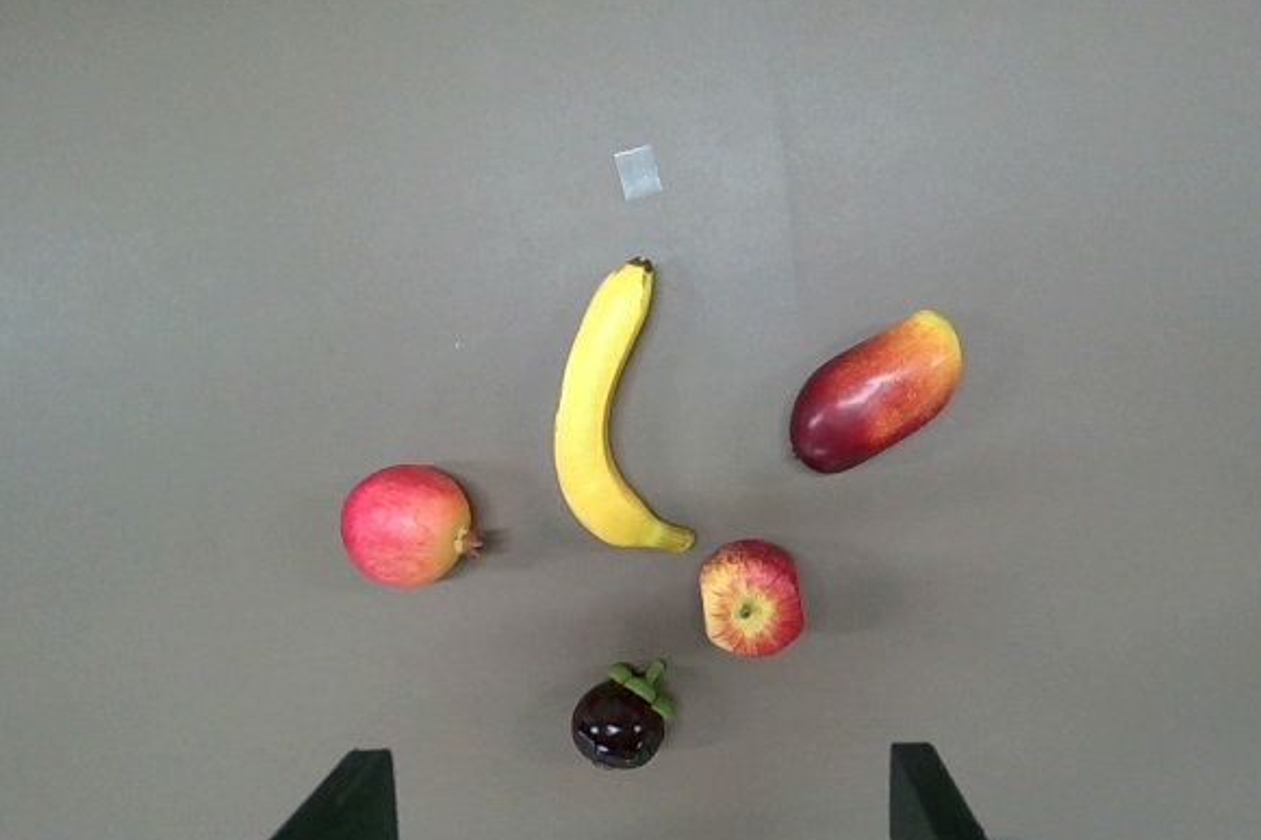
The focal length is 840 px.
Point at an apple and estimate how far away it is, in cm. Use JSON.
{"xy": [752, 597], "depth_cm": 50.7}
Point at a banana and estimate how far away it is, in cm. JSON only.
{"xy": [591, 420], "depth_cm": 52.2}
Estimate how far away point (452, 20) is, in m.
0.519
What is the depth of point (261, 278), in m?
0.547
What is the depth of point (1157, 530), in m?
0.554
